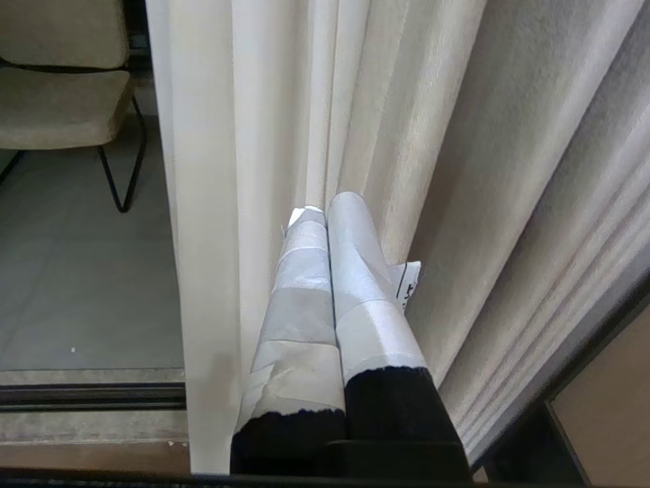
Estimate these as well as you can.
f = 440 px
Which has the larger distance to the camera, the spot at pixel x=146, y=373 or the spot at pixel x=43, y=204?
spot at pixel x=43, y=204
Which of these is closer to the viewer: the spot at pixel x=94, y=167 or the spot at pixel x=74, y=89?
spot at pixel x=74, y=89
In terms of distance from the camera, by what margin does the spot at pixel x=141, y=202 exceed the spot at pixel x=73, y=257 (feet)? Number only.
0.8
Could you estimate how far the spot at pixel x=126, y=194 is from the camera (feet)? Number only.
5.8
